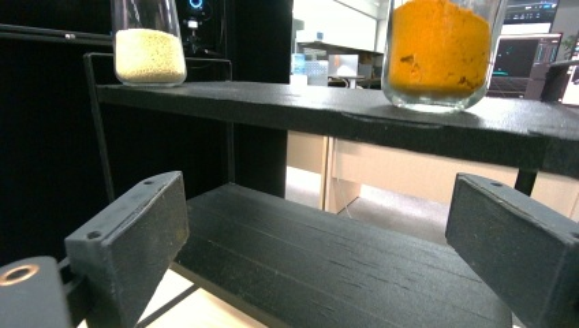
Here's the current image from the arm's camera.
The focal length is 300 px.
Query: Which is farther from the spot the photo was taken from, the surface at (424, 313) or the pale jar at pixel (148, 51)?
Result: The pale jar at pixel (148, 51).
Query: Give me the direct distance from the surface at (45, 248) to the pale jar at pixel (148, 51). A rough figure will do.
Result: ~93 cm.
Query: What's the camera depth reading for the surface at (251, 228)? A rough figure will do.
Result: ~29 cm.
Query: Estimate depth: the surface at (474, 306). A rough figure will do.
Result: ~20 cm.
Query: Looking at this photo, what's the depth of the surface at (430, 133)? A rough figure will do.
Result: ~12 cm.
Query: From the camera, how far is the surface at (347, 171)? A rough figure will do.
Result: ~155 cm.
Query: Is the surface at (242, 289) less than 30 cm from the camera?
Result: Yep.
